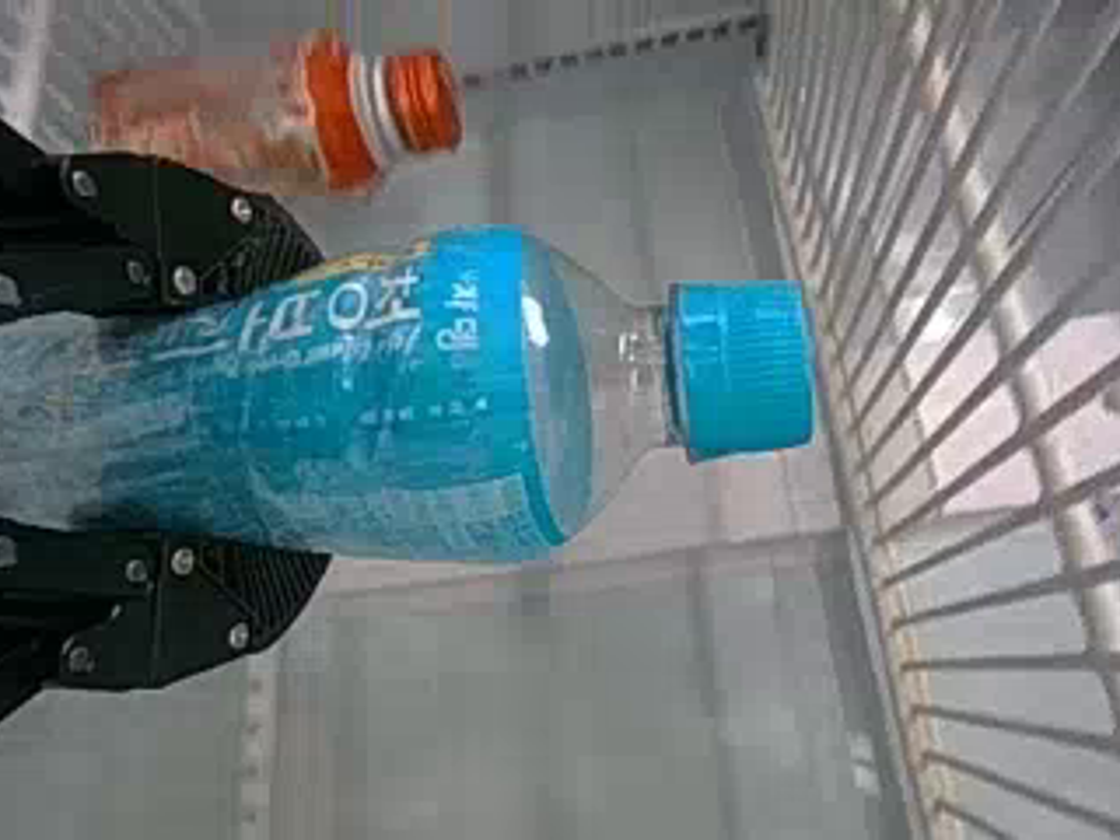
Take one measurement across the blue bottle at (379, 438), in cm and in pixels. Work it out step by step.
Real span ≈ 5.1 cm
Opposite edges: (379, 257), (379, 554)
Apparent span = 554 − 257 = 297 px
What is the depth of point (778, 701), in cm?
33.9
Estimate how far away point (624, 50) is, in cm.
41.7
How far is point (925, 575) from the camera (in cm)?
33.3
